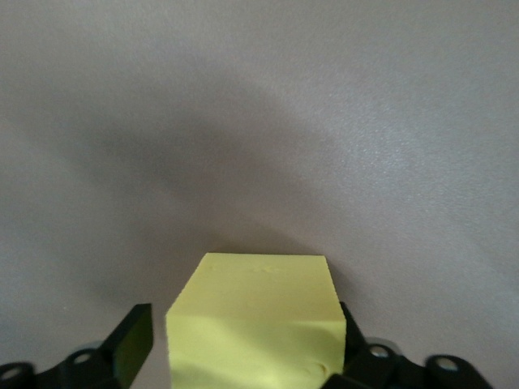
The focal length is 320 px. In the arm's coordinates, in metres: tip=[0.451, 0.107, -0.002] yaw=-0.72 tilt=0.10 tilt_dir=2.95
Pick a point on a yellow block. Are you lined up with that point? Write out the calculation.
Yellow block: pixel (255, 322)
Where the gripper would land: (241, 306)
Offset right in the image: about 0.015 m
Offset up in the image: about 0.029 m (measured parallel to the ground, though from here the point appears below the landing spot)
Image right, in the arm's axes = (cos(yaw), sin(yaw)) = (cos(-0.72), sin(-0.72)) = (0.752, -0.659)
Image up, in the arm's axes = (-sin(yaw), cos(yaw)) = (0.659, 0.752)
Move = offset right * image right + offset up * image up = 0.015 * (0.752, -0.659) + 0.029 * (0.659, 0.752) = (0.030, 0.012) m
New position = tip + move = (0.451, 0.107) + (0.030, 0.012) = (0.481, 0.119) m
Distance to move = sqrt(0.030^2 + 0.012^2) = 0.032 m
Lined up (within 0.02 m)? 0.032 >= 0.02, so no
